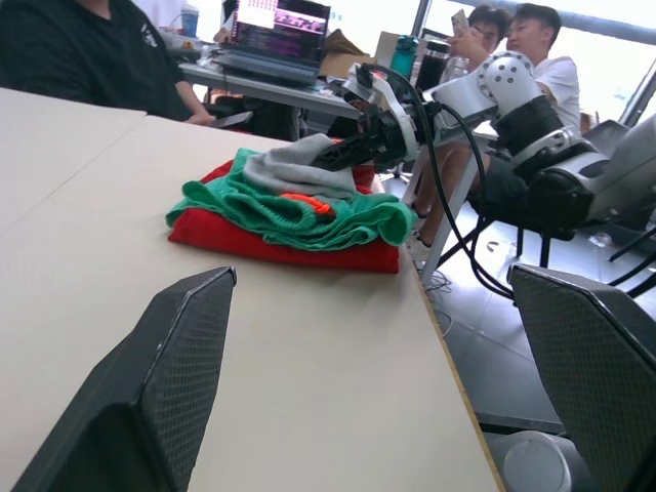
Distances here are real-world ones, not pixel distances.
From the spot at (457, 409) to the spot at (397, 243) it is 142 millimeters.
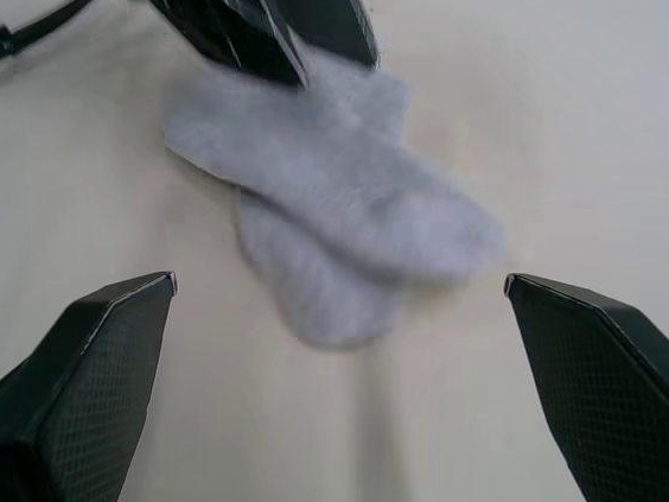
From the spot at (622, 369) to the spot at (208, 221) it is 161 millimeters.
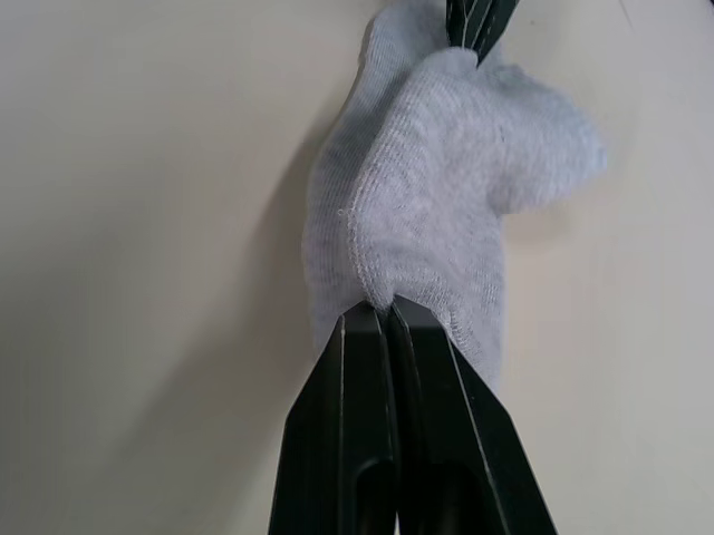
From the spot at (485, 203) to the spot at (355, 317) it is 83 millimeters.
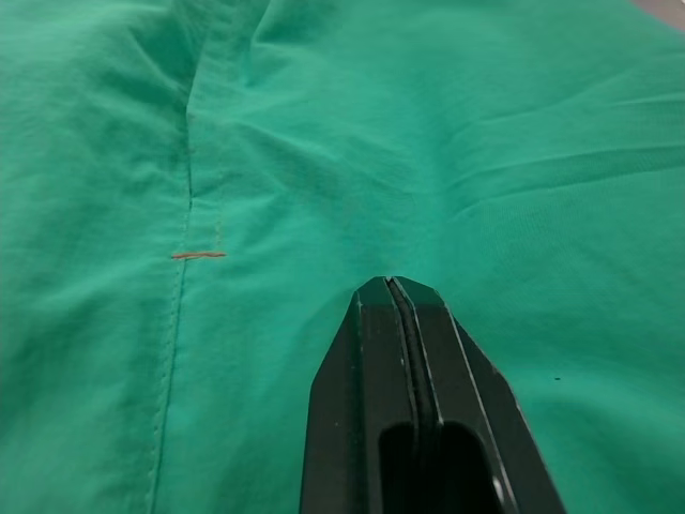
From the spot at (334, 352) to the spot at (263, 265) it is 33 millimeters.
